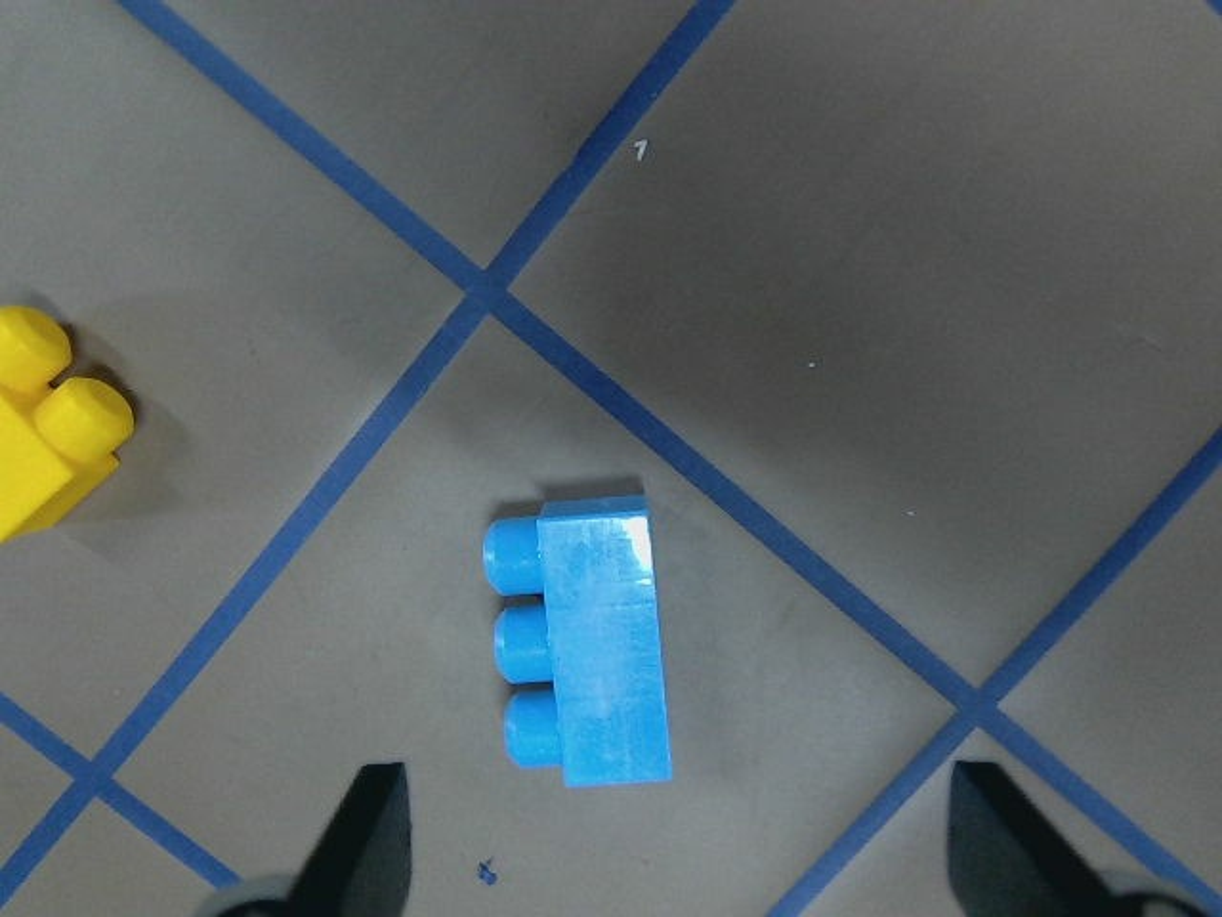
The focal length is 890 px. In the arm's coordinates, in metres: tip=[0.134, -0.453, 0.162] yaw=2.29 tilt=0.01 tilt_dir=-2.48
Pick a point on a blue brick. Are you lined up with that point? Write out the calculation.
Blue brick: pixel (583, 639)
Where the gripper would land: (656, 594)
Error right in the picture ≈ -0.025 m
Error up in the picture ≈ -0.015 m
Picture right, in the arm's axes = (cos(yaw), sin(yaw)) = (cos(2.29), sin(2.29)) = (-0.659, 0.752)
Picture up, in the arm's axes = (-sin(yaw), cos(yaw)) = (-0.752, -0.659)
Move = error right × picture right + error up × picture up = -0.025 × (-0.659, 0.752) + (-0.015) × (-0.752, -0.659) = (0.028, -0.009) m
Goal = tip + move = (0.134, -0.453) + (0.028, -0.009) = (0.162, -0.462) m
Length of the move = √(0.028² + (-0.009)²) = 0.029 m
Lined up (within 0.02 m)? 0.029 ≥ 0.02, so no
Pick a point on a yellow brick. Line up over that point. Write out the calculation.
Yellow brick: pixel (48, 428)
Where the gripper would land: (656, 594)
Error right in the picture ≈ -0.200 m
Error up in the picture ≈ 0.058 m
Picture right, in the arm's axes = (cos(yaw), sin(yaw)) = (cos(2.29), sin(2.29)) = (-0.659, 0.752)
Picture up, in the arm's axes = (-sin(yaw), cos(yaw)) = (-0.752, -0.659)
Move = error right × picture right + error up × picture up = -0.200 × (-0.659, 0.752) + 0.058 × (-0.752, -0.659) = (0.088, -0.189) m
Goal = tip + move = (0.134, -0.453) + (0.088, -0.189) = (0.222, -0.642) m
Length of the move = √(0.088² + (-0.189)²) = 0.208 m
Already lined up (within 0.02 m)? 0.208 ≥ 0.02, so no
